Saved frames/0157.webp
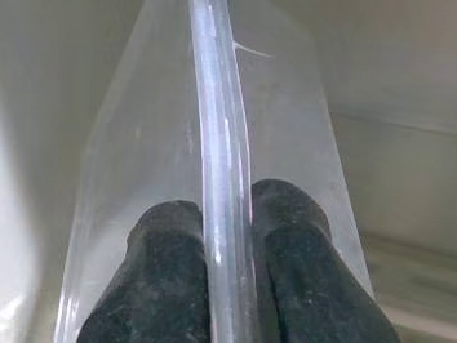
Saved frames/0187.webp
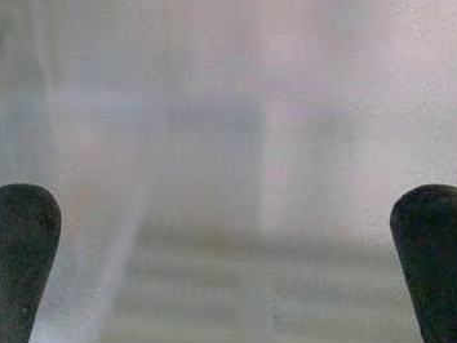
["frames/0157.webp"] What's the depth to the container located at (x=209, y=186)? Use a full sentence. The z-distance from the camera to the container located at (x=209, y=186) is 8.2 cm.
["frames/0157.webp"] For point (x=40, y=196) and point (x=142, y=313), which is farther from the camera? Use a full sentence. As for point (x=40, y=196) and point (x=142, y=313), the farther away is point (x=40, y=196).
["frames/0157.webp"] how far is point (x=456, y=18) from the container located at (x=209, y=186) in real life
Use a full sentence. In the real scene, the container located at (x=209, y=186) and point (x=456, y=18) are separated by 38.6 cm, point to point.
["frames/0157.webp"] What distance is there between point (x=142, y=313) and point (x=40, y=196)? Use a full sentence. Measured in 3D, the distance from point (x=142, y=313) to point (x=40, y=196) is 18.7 cm.
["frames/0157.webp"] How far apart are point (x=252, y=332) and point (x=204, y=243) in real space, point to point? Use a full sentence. Between point (x=252, y=332) and point (x=204, y=243), the distance is 1.4 cm.
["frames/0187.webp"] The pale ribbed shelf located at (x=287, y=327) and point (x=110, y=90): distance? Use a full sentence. From the pale ribbed shelf located at (x=287, y=327) to point (x=110, y=90) it is 21.5 cm.
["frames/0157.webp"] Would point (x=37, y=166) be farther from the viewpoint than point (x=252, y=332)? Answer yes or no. yes
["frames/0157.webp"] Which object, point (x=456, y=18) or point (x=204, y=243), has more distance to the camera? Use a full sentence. From the camera's viewpoint, the farther of point (x=456, y=18) and point (x=204, y=243) is point (x=456, y=18).
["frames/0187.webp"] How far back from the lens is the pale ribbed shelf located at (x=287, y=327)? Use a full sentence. As far as I can tell, the pale ribbed shelf located at (x=287, y=327) is 37.9 cm from the camera.
